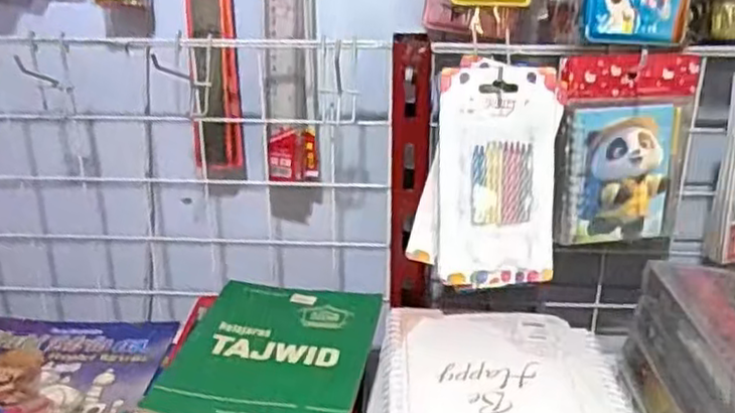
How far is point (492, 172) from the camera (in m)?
0.507
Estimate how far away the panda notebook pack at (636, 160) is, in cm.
53.9
